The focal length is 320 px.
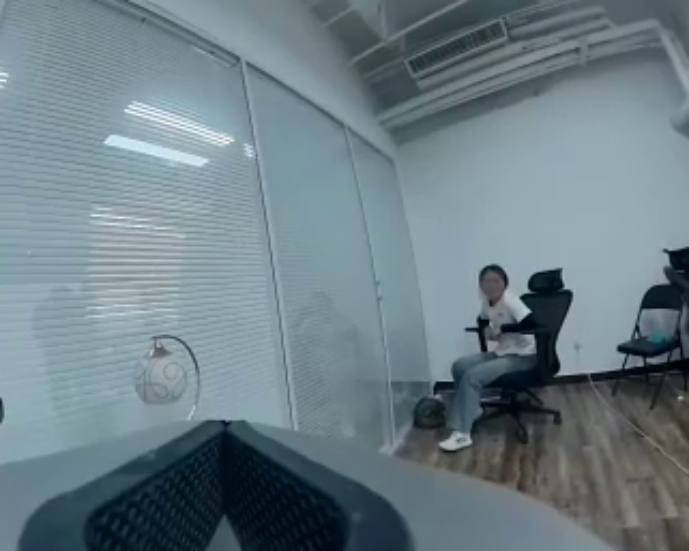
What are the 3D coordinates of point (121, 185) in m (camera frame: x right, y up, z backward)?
(-0.638, 0.272, -0.771)

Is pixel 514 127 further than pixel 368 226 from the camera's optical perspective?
Yes

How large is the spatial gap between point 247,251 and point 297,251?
12.53 inches

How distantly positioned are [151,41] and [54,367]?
123.7cm

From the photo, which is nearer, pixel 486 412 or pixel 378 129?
pixel 486 412

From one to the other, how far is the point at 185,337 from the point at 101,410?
0.335m

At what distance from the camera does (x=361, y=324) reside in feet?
6.400

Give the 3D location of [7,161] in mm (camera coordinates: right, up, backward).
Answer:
(-795, 289, -479)

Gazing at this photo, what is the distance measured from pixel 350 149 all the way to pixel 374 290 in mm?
1044

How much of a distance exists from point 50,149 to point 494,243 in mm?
3180

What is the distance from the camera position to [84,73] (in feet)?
2.246

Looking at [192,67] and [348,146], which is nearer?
[192,67]

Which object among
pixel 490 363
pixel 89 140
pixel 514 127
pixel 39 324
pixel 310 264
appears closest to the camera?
pixel 39 324

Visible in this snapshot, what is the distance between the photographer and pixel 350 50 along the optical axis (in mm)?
2882

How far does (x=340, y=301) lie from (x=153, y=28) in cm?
156.7

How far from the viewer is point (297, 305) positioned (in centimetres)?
141.4

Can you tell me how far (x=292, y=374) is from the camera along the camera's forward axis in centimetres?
131.2

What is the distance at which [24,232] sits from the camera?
51.5cm

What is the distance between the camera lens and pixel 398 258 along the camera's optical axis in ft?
9.046

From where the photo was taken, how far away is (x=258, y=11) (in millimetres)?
1660

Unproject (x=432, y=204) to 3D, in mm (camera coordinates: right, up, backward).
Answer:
(863, 670, -3219)

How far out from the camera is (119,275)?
2.400 ft

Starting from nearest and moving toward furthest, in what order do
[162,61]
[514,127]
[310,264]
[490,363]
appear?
1. [162,61]
2. [310,264]
3. [490,363]
4. [514,127]
